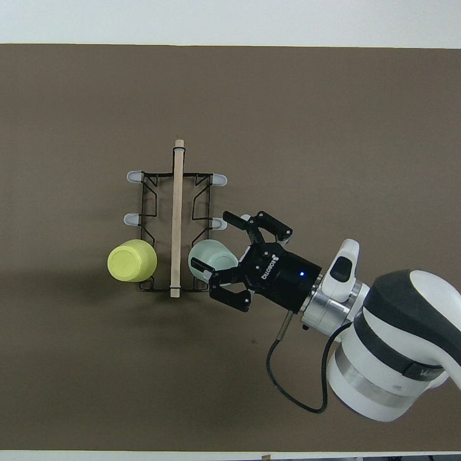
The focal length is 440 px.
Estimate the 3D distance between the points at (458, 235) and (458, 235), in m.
0.001
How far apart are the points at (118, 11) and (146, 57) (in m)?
0.123
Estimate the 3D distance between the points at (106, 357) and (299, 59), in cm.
70.9
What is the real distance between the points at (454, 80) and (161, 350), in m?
0.797
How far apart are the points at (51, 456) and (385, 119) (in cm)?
91.7
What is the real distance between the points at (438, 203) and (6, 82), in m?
0.897
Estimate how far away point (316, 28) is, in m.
0.910
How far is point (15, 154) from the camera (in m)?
0.878
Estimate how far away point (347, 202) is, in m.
0.867
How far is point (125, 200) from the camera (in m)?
0.869
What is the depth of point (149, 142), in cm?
88.0
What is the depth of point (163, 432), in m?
0.814
